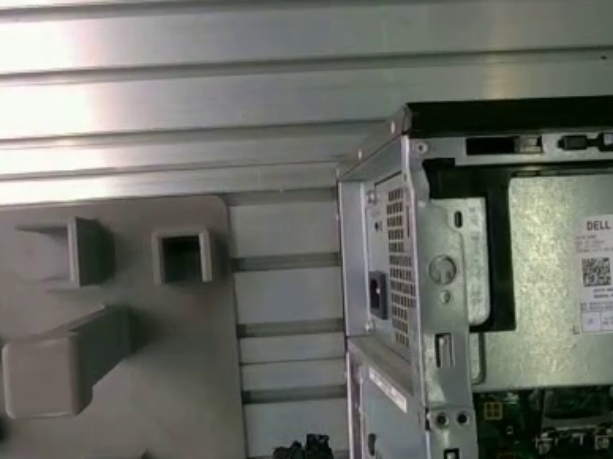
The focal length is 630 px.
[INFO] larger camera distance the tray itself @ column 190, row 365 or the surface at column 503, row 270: The tray itself @ column 190, row 365
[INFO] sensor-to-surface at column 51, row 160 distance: 36.6 centimetres
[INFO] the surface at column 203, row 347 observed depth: 36.5 centimetres
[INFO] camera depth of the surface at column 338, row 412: 37.8 centimetres
